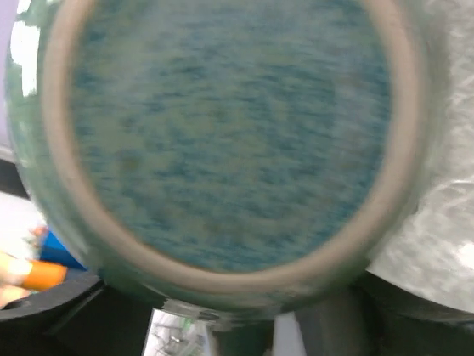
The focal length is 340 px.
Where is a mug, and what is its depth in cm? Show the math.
Pixel: (221, 153)
Opposite edges: (30, 193), (415, 193)
Size in the image = 415 - 30 = 385 px
True size ≈ 7.5 cm
Depth = focal length · true size / size in the image = 340 · 7.5 / 385 = 6.6 cm
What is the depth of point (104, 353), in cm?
8.3
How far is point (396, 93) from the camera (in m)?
0.06
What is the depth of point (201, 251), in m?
0.06
